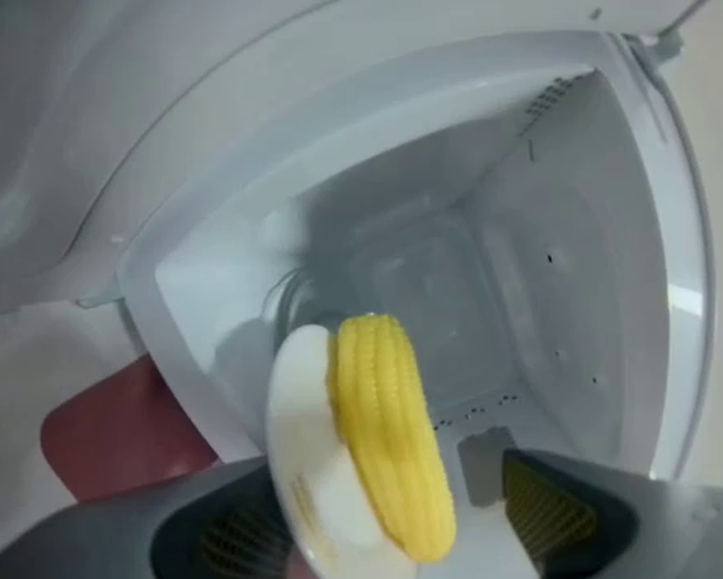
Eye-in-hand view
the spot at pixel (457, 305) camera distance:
13.0 in.
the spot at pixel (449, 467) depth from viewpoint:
8.9 in.
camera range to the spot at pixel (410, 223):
12.2 in.
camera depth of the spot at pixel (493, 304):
12.5 in.
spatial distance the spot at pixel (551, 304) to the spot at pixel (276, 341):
9.1 in.
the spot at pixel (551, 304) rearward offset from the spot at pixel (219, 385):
3.7 in.
